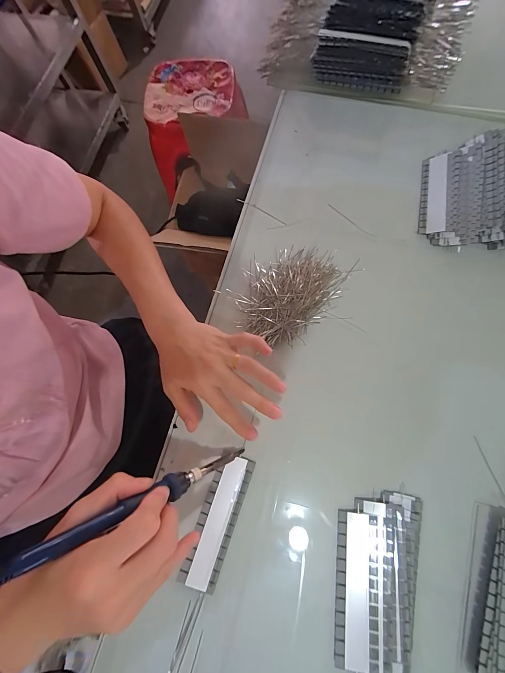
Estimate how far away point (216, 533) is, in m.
0.30
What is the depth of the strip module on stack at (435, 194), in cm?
40.1
